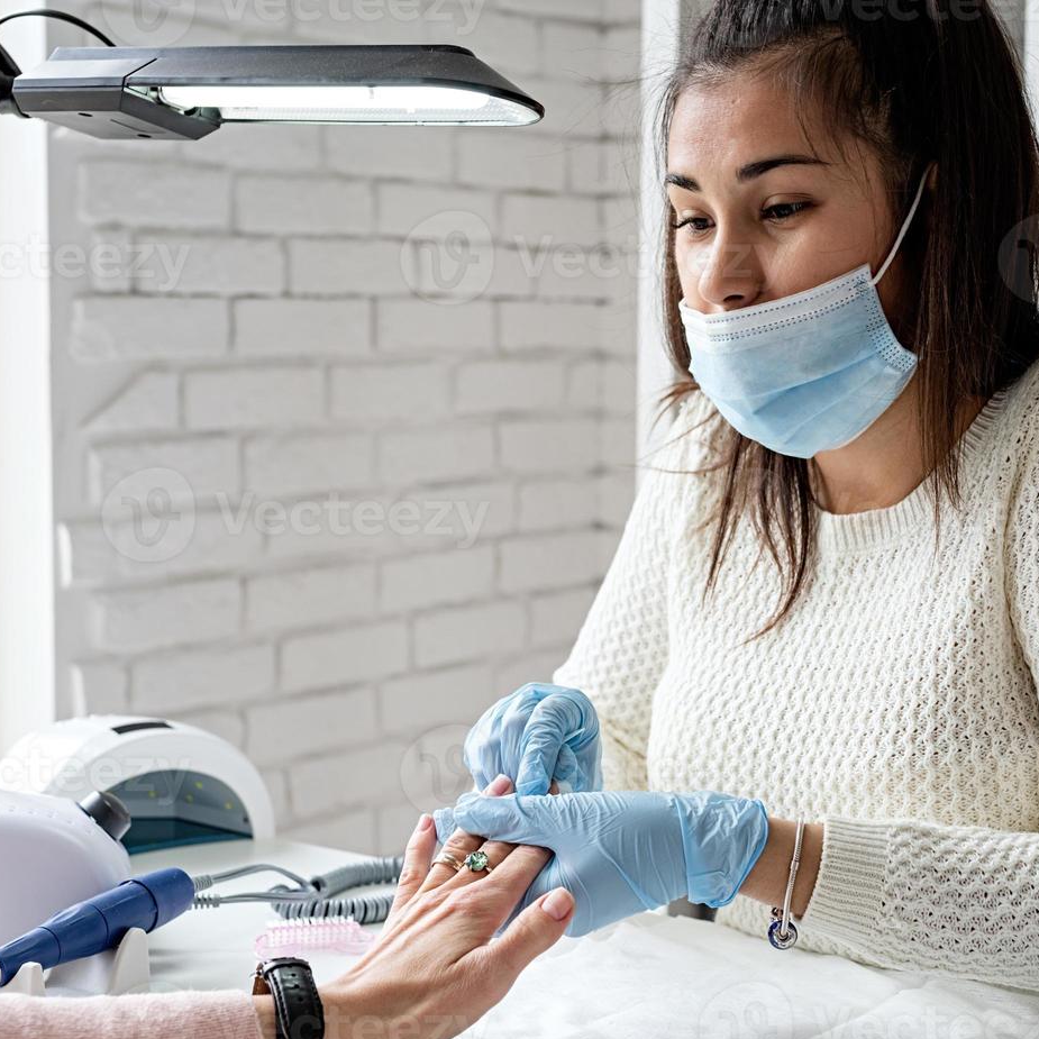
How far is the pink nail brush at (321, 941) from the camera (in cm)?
122.4
